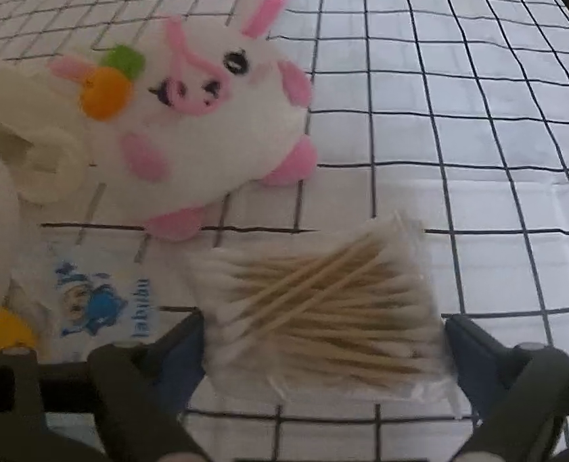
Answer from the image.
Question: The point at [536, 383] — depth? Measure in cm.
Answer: 7.6 cm

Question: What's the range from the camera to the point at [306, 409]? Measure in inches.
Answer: 7.4 in

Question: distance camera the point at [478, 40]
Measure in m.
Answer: 0.354 m

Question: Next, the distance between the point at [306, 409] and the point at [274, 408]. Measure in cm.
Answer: 1.2 cm

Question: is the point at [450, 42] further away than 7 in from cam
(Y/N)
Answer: Y

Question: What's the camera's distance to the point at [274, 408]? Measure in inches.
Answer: 7.5 in

